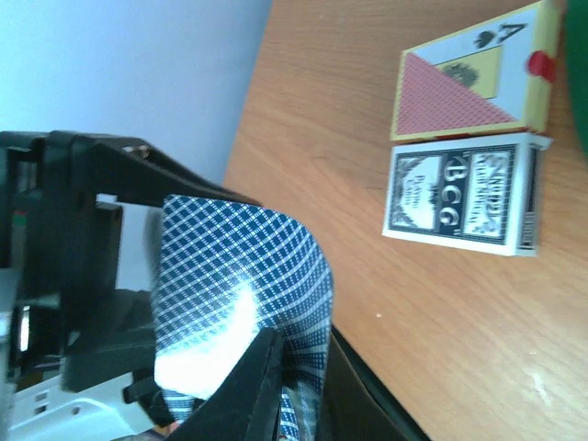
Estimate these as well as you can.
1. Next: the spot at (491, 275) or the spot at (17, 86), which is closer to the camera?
the spot at (491, 275)
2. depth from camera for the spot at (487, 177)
196 millimetres
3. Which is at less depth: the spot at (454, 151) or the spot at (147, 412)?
the spot at (454, 151)
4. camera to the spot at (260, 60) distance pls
471 millimetres
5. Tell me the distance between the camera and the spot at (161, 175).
142 millimetres
